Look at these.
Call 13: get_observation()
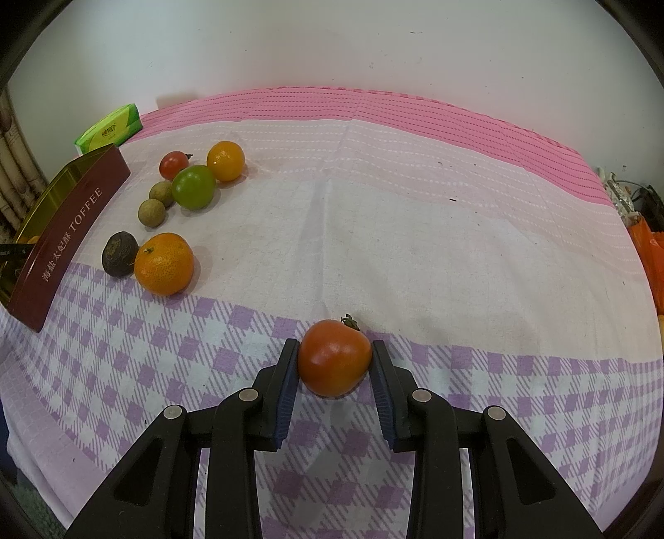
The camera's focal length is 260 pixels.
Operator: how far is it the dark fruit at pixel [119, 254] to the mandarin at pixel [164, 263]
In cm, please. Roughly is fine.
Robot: 6
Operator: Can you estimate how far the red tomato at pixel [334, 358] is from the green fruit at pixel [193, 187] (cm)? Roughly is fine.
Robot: 16
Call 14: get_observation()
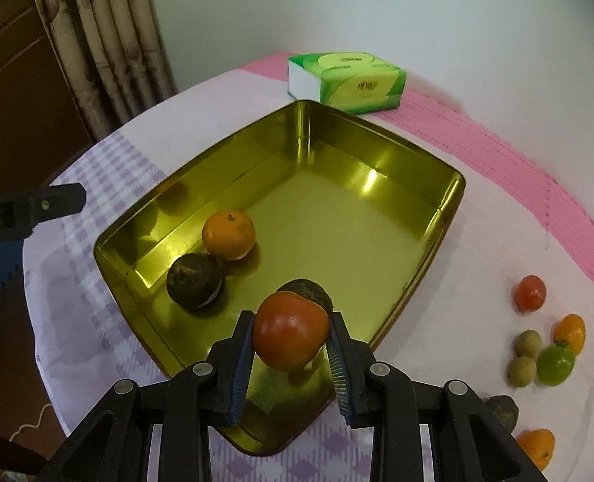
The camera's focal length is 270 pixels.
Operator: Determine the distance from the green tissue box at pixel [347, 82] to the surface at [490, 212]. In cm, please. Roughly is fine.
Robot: 21
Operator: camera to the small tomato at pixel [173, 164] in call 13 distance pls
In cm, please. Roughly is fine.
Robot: 19
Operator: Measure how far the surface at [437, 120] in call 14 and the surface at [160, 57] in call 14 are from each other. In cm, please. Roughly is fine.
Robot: 105
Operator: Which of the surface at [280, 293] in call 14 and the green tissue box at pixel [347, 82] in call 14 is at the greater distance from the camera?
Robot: green tissue box at pixel [347, 82] in call 14
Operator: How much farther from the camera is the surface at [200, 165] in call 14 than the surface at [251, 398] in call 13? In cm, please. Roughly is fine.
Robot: 12
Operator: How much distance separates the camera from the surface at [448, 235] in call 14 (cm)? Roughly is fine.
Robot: 21
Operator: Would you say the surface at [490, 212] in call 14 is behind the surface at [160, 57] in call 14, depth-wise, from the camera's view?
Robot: no
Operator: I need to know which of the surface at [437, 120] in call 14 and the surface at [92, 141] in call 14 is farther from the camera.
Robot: surface at [92, 141] in call 14
